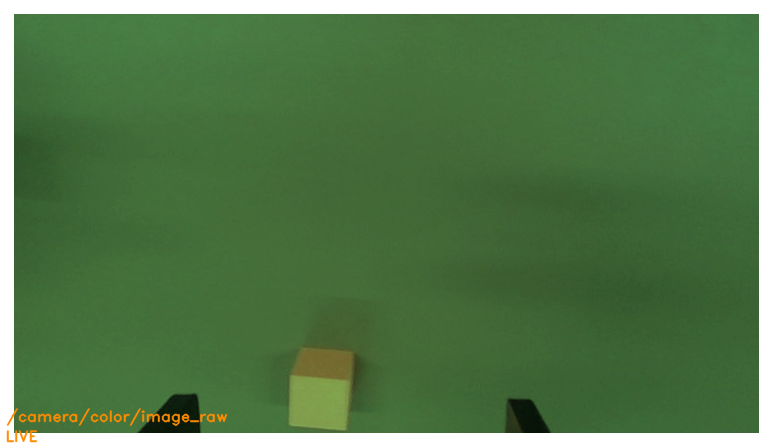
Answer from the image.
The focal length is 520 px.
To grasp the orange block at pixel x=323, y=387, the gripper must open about 6.6 centimetres.
